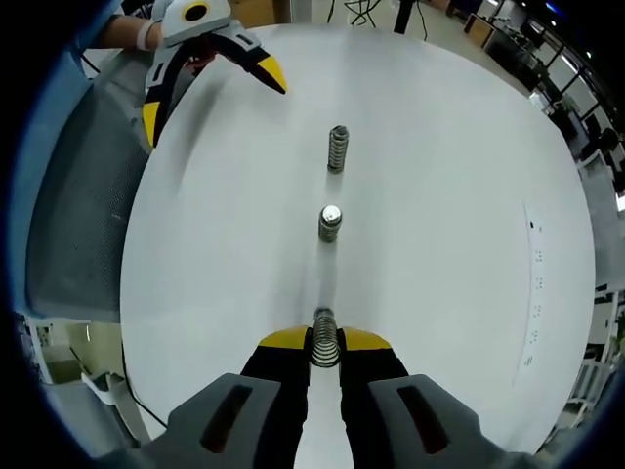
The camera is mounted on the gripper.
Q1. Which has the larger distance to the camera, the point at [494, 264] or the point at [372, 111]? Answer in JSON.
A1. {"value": "point at [372, 111]"}

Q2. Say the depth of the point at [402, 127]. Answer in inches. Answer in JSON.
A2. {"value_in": 8.4}

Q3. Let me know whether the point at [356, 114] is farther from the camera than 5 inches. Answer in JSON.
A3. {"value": true}

